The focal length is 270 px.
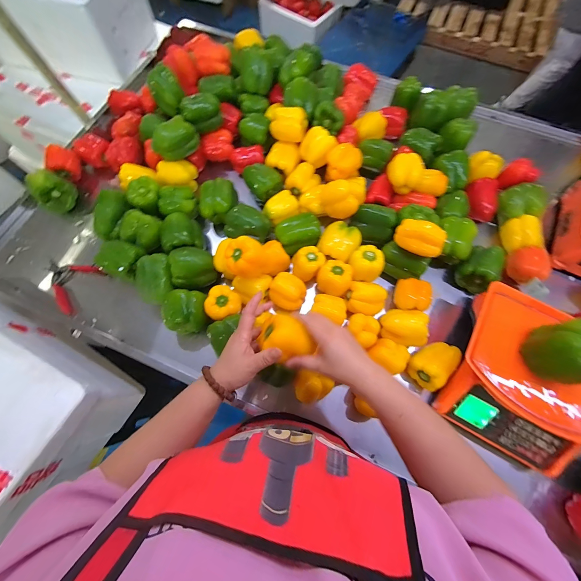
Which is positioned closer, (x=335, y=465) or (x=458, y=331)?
(x=335, y=465)

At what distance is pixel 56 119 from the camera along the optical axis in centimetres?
109.8

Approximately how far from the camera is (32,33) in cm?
90.7

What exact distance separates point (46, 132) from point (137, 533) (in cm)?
150.7

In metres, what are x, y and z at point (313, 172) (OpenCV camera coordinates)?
(0.061, -0.315, 0.718)

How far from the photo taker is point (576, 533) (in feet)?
1.624

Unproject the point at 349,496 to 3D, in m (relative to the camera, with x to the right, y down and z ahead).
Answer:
(0.052, 0.179, 0.234)

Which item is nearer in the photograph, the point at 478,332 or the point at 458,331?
the point at 478,332

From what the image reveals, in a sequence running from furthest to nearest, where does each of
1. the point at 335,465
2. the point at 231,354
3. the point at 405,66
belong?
the point at 405,66 > the point at 231,354 > the point at 335,465

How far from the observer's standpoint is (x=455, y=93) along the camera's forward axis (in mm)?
801

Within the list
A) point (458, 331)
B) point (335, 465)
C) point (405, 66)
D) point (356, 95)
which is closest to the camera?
point (335, 465)

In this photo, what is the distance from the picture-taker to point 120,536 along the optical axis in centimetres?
19.4

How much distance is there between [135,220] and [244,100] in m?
0.469

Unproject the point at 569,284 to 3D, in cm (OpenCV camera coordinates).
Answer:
(73.5, -1.7, 70.5)

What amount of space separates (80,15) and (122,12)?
0.550 ft

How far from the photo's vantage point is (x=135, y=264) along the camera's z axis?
616mm

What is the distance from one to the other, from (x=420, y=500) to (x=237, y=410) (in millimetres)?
540

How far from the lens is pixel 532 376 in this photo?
0.492 meters

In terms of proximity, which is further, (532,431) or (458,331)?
(458,331)

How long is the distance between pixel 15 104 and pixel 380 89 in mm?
1332

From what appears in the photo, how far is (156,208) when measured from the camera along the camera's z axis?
2.241 feet

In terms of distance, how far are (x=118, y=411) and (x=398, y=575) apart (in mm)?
748

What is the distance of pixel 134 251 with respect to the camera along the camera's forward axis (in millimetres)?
639
